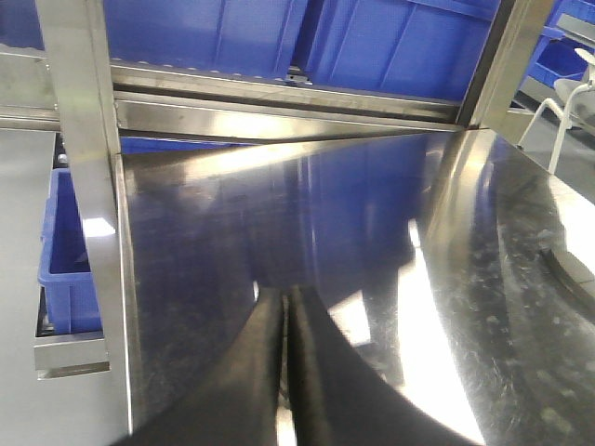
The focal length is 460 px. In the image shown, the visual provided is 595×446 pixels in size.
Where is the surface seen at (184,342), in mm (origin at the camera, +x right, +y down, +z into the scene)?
(-84, 115, 380)

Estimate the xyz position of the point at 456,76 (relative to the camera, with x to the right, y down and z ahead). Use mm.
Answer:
(305, -227, 831)

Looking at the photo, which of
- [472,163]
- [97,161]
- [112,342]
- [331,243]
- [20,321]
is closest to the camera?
[331,243]

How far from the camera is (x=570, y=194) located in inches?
25.43

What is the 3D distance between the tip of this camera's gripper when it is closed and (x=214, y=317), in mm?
299

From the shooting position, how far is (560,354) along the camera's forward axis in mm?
413

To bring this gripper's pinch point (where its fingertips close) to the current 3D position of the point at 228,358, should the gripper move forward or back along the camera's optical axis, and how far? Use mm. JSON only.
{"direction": "back", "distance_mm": 38}

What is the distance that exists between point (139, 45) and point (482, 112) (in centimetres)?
56.0

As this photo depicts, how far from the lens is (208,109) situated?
621mm

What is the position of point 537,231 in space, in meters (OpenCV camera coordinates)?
(0.307, 0.036, 0.566)

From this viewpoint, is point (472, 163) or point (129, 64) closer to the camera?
point (129, 64)

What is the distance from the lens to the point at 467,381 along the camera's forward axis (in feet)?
1.243

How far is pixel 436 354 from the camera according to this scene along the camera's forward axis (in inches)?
15.62

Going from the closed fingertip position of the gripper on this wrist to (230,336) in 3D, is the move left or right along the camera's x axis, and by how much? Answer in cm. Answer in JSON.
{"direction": "left", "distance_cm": 4.8}

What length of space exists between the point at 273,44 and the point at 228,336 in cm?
50.5

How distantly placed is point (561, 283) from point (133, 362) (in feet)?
1.423

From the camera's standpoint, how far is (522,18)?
0.685 meters

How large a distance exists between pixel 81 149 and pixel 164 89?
0.135m

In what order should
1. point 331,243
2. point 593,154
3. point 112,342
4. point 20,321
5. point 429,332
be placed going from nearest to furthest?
point 429,332 < point 331,243 < point 112,342 < point 20,321 < point 593,154

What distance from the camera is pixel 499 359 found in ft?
1.315

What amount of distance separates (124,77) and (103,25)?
10.6cm

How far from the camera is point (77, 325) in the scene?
34.62 inches

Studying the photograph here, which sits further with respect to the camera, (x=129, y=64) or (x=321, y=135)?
(x=321, y=135)

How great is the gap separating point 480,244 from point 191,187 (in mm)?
348

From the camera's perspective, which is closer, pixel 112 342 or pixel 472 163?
pixel 472 163

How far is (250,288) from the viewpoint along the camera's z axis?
0.436 meters

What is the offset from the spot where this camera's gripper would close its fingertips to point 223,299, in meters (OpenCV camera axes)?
(-0.058, 0.059, 0.301)
